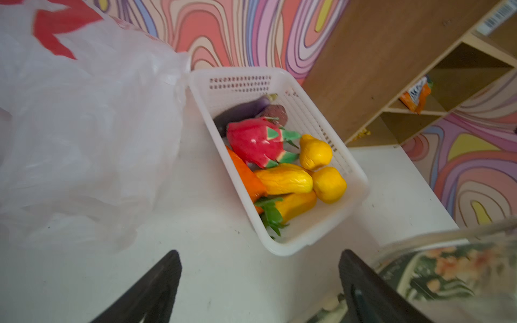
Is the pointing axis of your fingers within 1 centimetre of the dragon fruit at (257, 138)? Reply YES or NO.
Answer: NO
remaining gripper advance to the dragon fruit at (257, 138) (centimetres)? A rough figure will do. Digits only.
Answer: 25
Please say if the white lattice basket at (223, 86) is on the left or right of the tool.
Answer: left
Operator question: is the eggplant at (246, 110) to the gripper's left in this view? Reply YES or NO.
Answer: YES
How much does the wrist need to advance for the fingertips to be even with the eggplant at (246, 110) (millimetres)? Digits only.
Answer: 365
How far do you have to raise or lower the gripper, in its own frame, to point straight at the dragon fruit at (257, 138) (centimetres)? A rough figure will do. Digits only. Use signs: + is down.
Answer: 3
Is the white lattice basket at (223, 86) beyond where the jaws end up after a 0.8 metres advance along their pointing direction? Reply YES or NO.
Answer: NO
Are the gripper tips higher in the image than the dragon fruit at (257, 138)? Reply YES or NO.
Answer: NO
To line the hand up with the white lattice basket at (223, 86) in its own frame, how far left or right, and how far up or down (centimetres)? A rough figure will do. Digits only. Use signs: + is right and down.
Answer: -8, -4
